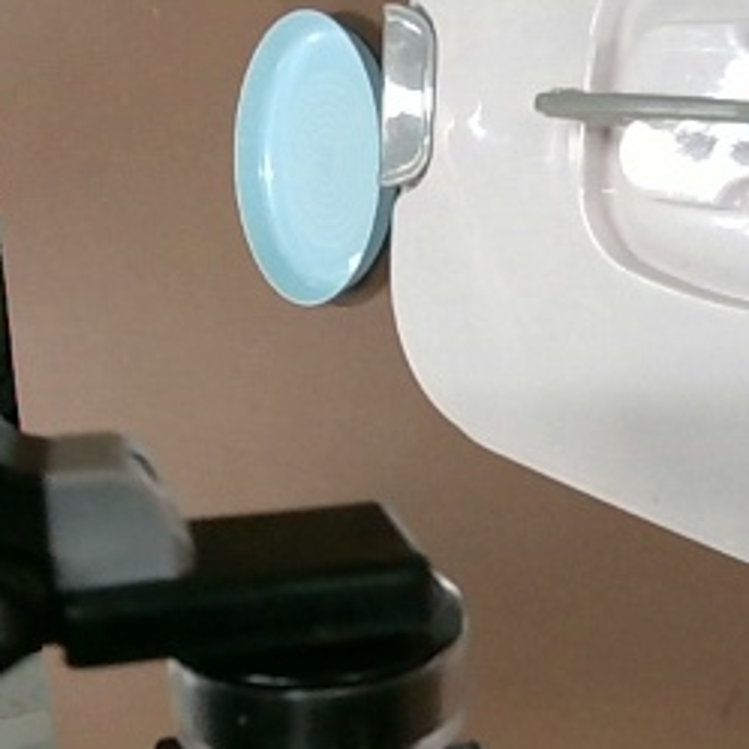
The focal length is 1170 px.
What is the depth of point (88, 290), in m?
1.158
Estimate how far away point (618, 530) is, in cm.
57.4
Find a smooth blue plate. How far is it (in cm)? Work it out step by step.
Position in the image: (314, 206)
Edges: (295, 13), (326, 301)
Size in pixels = sqrt((326 - 295)**2 + (301 - 13)**2) = 290 px
Actual size ~ 18.8 cm
Depth = focal length * actual size / size in pixels = 1170 * 18.8 / 290 = 75.8 cm
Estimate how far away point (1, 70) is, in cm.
131.7
